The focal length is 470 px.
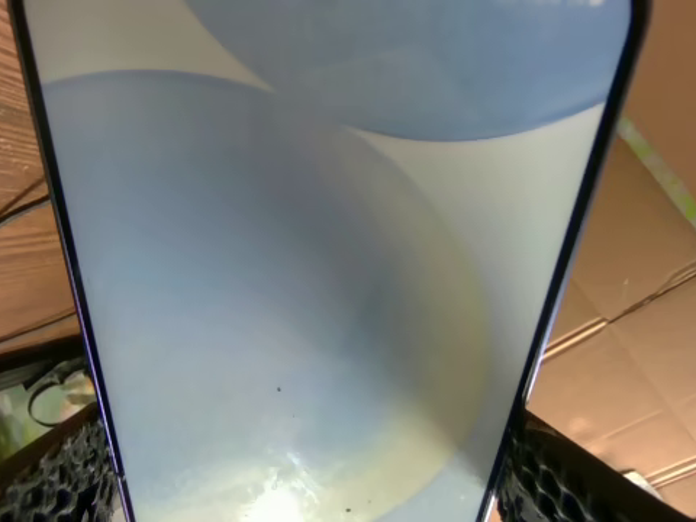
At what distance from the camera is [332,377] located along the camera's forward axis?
79 mm

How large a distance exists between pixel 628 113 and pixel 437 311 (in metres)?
0.95

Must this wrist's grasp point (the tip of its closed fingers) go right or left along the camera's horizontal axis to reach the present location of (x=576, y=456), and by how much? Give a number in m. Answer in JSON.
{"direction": "right", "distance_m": 0.042}

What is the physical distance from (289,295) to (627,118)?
3.191 feet

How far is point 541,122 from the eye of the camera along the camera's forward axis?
0.06m

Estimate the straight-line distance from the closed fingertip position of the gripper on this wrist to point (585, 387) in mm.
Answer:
992

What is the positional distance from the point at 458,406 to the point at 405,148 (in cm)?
4.6

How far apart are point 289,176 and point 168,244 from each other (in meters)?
0.02

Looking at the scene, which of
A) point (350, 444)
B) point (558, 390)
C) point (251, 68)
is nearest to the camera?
point (251, 68)

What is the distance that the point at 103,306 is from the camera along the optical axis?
0.07 metres

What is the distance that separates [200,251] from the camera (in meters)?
0.07

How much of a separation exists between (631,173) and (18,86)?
3.200 ft

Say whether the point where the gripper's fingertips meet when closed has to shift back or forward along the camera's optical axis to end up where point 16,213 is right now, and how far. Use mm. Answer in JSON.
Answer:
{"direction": "forward", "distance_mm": 159}

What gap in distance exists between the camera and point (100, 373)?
76 mm

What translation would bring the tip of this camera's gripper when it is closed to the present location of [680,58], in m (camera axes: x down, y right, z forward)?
(-0.291, 0.430, 0.530)

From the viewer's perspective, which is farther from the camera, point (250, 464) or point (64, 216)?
point (250, 464)

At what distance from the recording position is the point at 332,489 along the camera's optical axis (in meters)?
0.09

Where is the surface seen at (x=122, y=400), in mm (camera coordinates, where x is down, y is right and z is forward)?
(24, -39, 78)

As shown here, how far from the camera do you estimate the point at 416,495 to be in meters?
0.09

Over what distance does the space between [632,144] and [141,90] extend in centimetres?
101.2

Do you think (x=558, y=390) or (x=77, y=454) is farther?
(x=558, y=390)

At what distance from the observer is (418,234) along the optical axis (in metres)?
0.07

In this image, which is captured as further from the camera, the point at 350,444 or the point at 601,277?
the point at 601,277

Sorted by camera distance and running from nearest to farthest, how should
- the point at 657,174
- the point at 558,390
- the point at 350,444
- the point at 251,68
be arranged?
the point at 251,68 → the point at 350,444 → the point at 657,174 → the point at 558,390

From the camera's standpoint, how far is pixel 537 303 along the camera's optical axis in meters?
0.07

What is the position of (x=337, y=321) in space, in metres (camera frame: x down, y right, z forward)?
(0.009, -0.002, 0.074)

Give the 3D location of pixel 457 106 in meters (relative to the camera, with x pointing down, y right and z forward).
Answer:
(-0.020, 0.014, 0.061)
